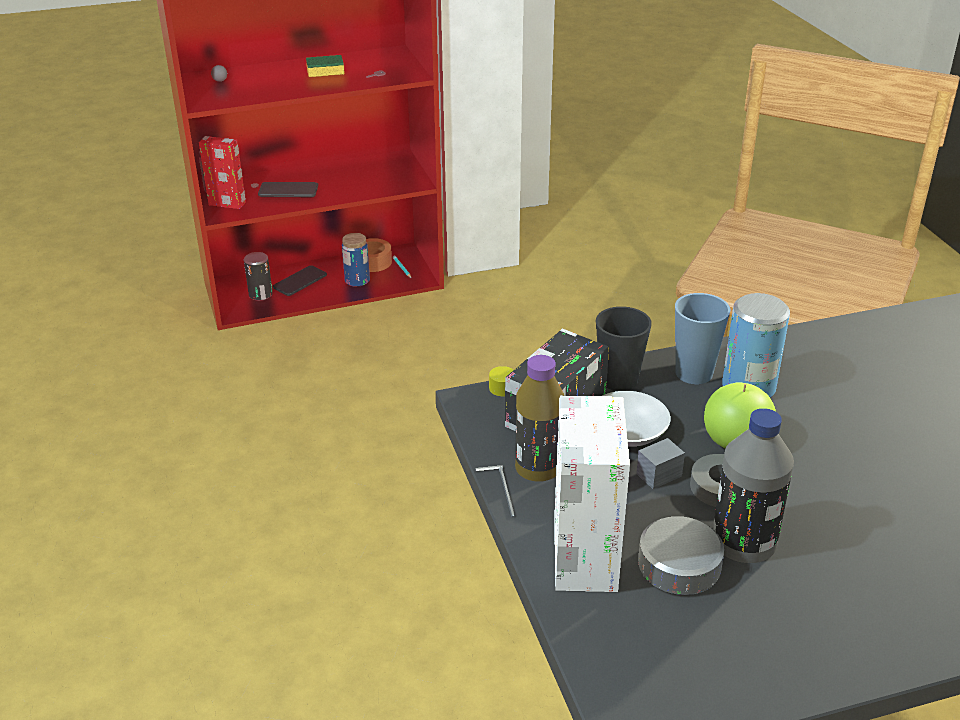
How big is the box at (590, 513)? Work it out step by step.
True span ≈ 19.8 cm
Edges: (587, 590), (596, 396)
Span in pixels = sqrt((596 - 587)^2 + (590 - 396)^2) = 194 px
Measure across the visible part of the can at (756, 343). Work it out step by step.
True span ≈ 6.4 cm
Edges: (729, 338), (783, 348)
Span in pixels = sqrt((783 - 729)^2 + (348 - 338)^2) = 55 px
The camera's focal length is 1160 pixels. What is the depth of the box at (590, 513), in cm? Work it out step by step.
Depth = focal length * true span / span in pixels = 1160 * 19.8 / 194 = 118.4 cm
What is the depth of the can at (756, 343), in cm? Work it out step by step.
Depth = focal length * true span / span in pixels = 1160 * 6.4 / 55 = 135.0 cm
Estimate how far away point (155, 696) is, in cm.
215.0
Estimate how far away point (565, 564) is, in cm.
115.4
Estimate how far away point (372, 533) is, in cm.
249.3
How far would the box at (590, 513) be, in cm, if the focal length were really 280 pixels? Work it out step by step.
Depth = focal length * true span / span in pixels = 280 * 19.8 / 194 = 28.6 cm
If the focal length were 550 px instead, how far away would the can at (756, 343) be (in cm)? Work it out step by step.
Depth = focal length * true span / span in pixels = 550 * 6.4 / 55 = 64.0 cm
